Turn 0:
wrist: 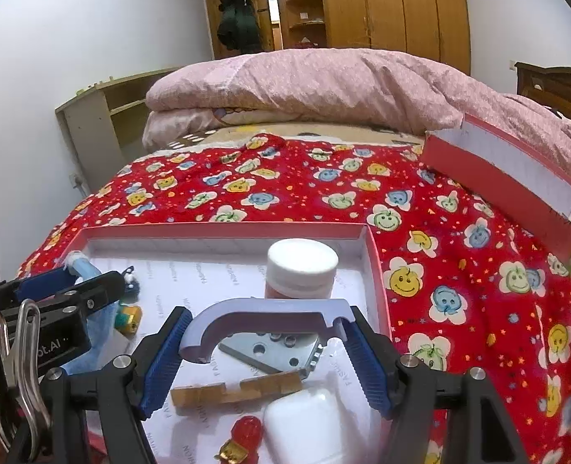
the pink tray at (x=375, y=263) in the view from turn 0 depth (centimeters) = 15.8
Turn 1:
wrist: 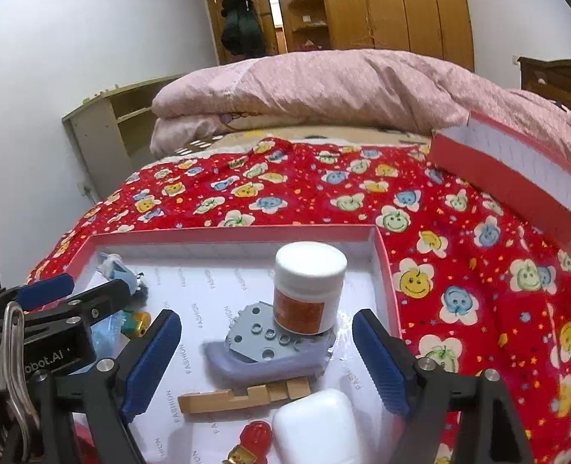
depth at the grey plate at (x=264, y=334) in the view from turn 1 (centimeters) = 15.1
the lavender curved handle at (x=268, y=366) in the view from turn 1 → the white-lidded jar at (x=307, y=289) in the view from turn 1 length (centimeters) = 4.8
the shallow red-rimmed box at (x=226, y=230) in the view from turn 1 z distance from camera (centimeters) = 19.5
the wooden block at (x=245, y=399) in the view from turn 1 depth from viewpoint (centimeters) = 11.4
